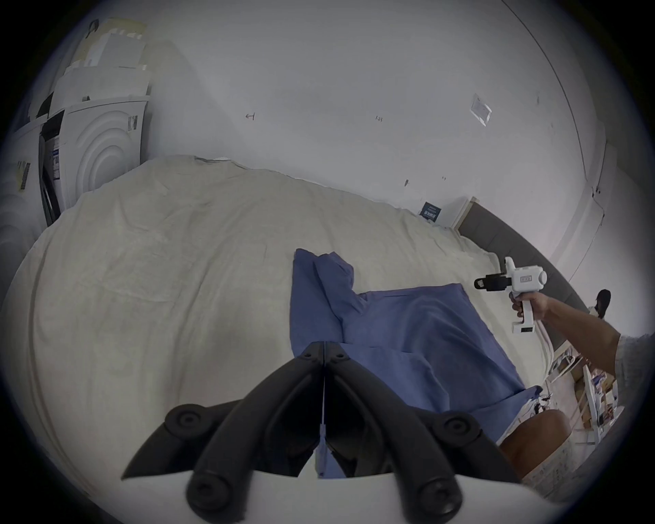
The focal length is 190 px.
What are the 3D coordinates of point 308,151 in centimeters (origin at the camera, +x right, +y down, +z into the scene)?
(-10.0, -58.3, 90.8)

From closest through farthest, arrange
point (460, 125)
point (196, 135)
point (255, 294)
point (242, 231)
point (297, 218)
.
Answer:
point (255, 294) → point (242, 231) → point (297, 218) → point (196, 135) → point (460, 125)

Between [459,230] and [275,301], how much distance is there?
4.823 feet

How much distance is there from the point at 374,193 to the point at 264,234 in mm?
898

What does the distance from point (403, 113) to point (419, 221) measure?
644 mm

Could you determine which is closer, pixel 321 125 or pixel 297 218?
pixel 297 218

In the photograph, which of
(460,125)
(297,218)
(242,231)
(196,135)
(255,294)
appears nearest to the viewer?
(255,294)

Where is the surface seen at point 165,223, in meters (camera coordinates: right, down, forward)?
(-0.345, -0.083, 0.310)

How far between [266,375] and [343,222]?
0.512 meters

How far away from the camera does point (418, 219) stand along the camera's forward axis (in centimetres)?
106.5

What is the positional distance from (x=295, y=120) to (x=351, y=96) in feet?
1.046

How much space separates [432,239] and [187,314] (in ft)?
3.179

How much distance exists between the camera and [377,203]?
39.42 inches

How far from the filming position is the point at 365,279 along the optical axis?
0.411 m

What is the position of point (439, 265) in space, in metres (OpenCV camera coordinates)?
(0.407, 0.011, 0.632)

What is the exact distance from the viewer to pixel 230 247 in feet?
1.103

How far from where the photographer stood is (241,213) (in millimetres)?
443

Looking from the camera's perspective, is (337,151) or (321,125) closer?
(321,125)

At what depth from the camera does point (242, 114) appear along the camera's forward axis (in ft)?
2.352

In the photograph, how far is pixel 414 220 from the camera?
101.1cm

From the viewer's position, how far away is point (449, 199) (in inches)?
47.73

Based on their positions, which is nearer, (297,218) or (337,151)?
(297,218)

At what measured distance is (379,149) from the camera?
947 millimetres
